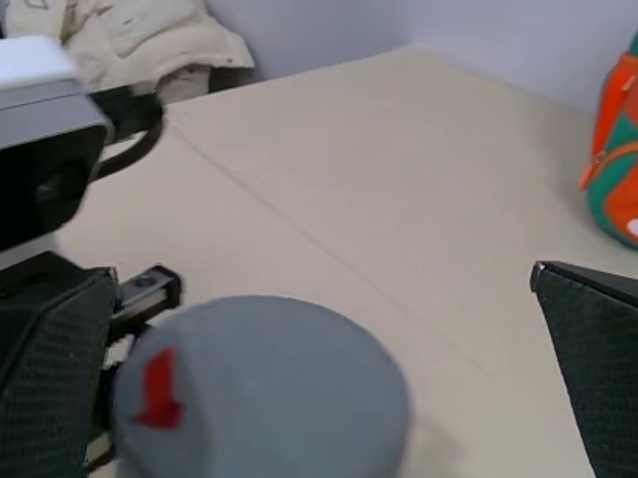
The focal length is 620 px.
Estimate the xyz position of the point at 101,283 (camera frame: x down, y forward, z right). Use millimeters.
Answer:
(7, 98, -35)

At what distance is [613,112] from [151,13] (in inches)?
30.83

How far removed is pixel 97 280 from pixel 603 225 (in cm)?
47.2

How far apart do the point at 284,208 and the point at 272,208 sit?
1.0 cm

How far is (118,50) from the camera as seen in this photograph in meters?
1.007

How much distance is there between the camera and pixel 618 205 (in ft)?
1.583

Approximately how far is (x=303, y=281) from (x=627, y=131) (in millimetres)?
272

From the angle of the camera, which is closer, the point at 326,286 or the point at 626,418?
the point at 626,418

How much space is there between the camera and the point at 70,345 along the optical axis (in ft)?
0.271

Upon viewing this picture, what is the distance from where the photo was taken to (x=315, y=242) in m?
0.466

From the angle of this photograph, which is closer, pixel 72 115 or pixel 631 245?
pixel 72 115

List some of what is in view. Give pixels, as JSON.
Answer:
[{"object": "lid", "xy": [264, 412]}]

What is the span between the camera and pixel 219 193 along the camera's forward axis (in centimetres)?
52.0

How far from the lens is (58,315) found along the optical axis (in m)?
0.079

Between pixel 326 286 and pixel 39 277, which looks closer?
pixel 39 277

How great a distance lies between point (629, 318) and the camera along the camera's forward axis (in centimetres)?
7.9

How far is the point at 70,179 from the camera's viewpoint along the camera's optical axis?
0.148 m

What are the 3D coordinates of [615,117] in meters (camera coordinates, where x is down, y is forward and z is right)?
(-0.095, 0.498, 0.231)
